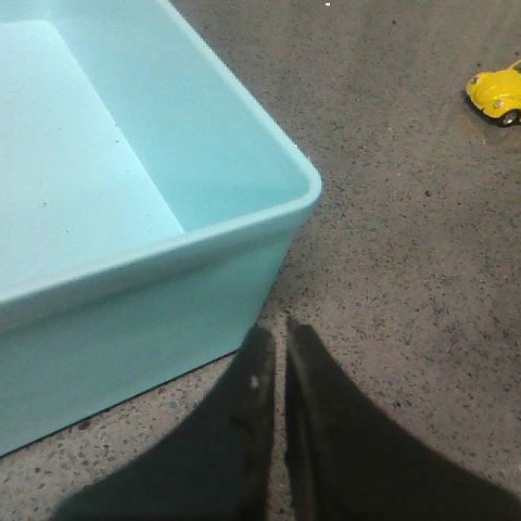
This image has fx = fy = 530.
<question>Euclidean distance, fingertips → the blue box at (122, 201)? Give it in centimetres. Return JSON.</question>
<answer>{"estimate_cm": 19.5}</answer>
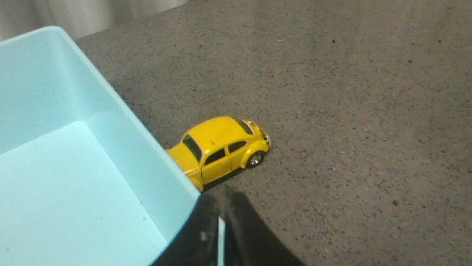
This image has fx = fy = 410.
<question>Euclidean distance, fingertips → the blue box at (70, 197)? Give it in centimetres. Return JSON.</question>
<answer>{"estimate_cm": 24.9}</answer>
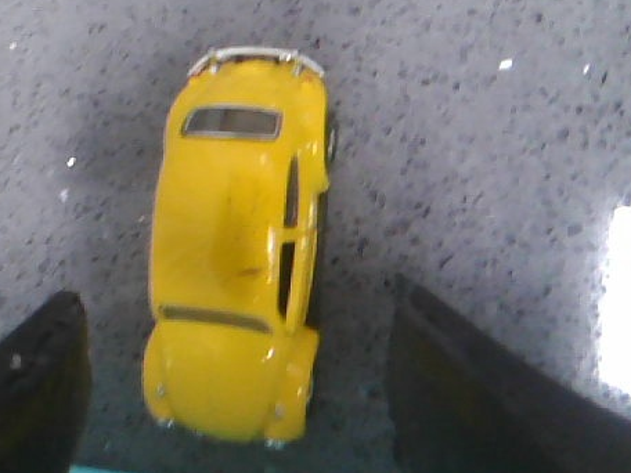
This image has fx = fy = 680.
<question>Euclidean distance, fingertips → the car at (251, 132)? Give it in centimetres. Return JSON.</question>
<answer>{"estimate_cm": 7.0}</answer>
